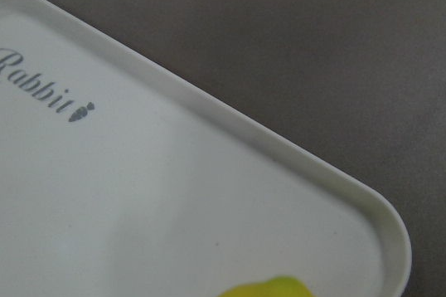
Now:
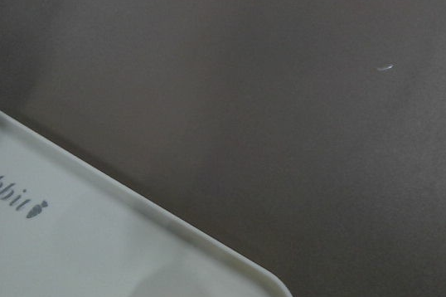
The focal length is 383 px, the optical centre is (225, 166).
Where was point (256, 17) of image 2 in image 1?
out of view
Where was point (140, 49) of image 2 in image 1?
out of view
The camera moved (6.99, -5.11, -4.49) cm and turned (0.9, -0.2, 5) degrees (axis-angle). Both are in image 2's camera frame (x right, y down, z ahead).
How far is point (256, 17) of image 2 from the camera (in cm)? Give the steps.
Match in image 1: out of view, so can't triangulate
Depth ~ 29.3 cm
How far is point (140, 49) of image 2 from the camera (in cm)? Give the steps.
Match in image 1: out of view, so can't triangulate
Depth ~ 29.7 cm
